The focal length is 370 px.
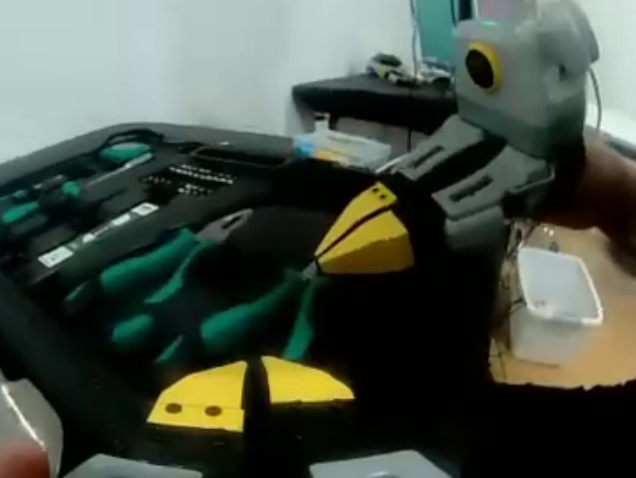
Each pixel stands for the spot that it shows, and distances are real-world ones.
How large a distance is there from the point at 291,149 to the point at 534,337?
123.0 centimetres

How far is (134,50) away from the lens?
0.643m

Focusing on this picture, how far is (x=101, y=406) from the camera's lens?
0.109 m

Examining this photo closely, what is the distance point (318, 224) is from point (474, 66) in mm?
144

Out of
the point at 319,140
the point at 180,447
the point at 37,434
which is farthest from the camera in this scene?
the point at 319,140

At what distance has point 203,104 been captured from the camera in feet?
2.906

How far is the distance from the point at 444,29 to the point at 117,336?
99.4 cm

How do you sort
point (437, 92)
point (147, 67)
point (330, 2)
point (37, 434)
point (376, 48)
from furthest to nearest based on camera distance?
point (376, 48), point (330, 2), point (437, 92), point (147, 67), point (37, 434)

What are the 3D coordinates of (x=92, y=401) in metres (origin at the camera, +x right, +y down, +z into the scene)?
(-0.079, 0.063, 0.110)

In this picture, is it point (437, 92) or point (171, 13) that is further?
point (437, 92)

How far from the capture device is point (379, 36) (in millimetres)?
1725

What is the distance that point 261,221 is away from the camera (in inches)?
10.13

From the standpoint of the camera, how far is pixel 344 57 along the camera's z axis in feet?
4.810

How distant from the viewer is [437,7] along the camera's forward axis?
818 millimetres

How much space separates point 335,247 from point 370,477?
0.141m

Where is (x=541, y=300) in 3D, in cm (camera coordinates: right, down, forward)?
(86.3, 25.4, 122.9)

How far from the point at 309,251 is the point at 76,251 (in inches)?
5.90

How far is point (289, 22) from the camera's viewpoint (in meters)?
1.092

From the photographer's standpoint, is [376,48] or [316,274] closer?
[316,274]

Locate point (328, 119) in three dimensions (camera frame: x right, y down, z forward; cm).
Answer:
(4.5, -42.7, 129.5)

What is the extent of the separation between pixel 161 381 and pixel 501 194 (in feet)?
0.572

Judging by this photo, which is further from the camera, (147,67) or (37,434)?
(147,67)

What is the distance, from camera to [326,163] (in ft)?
1.124
